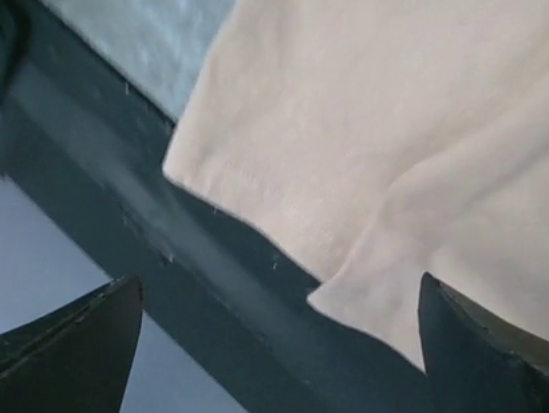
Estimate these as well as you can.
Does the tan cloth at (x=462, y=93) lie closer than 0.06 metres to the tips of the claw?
No
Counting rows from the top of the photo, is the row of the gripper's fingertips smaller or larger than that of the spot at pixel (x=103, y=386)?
Smaller
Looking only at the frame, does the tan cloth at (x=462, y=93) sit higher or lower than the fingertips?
Higher
